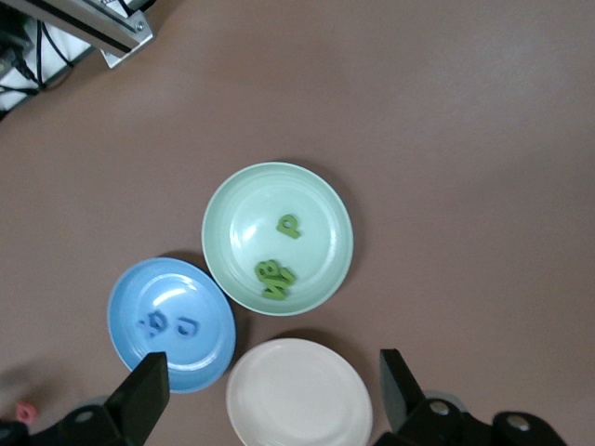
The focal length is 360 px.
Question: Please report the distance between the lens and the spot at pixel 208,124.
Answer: Depth: 48.7 centimeters.

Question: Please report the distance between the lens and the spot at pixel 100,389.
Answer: Depth: 57.7 centimeters.

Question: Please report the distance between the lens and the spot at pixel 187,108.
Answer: Depth: 49.0 centimeters.

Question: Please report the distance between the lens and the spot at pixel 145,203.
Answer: Depth: 52.0 centimeters.

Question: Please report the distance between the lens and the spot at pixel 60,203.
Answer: Depth: 54.9 centimeters.

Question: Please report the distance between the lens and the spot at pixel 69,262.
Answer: Depth: 56.0 centimeters.

